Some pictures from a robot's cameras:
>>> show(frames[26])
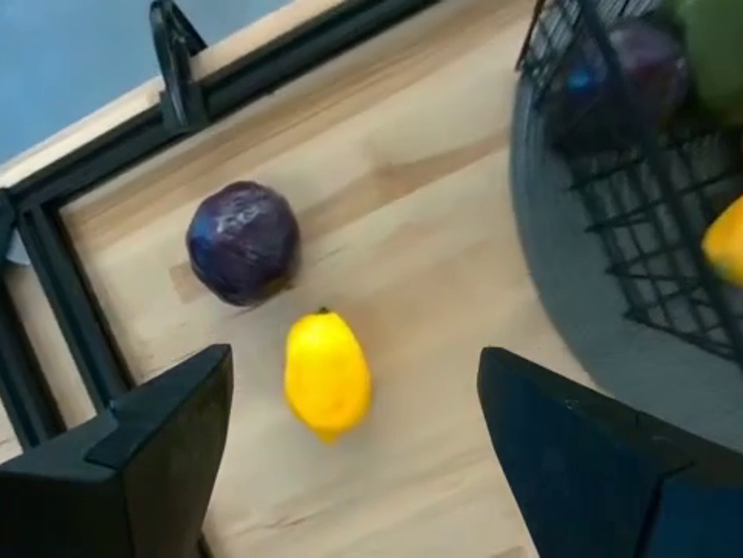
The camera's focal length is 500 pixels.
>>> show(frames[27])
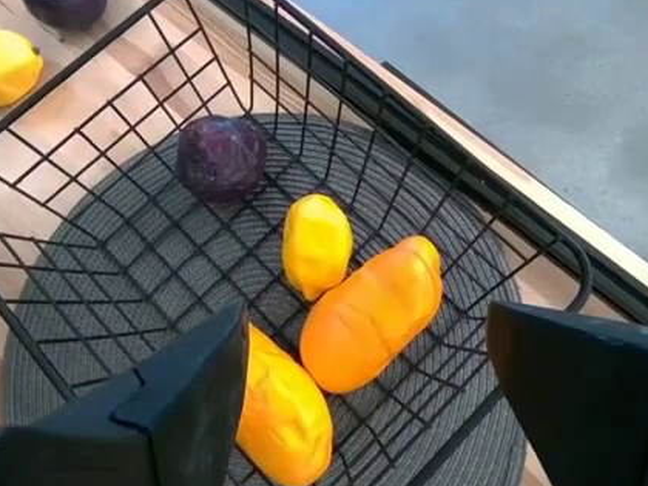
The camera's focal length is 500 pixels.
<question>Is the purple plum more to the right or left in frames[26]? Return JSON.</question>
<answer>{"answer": "left"}</answer>
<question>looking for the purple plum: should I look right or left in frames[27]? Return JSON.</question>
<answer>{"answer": "left"}</answer>
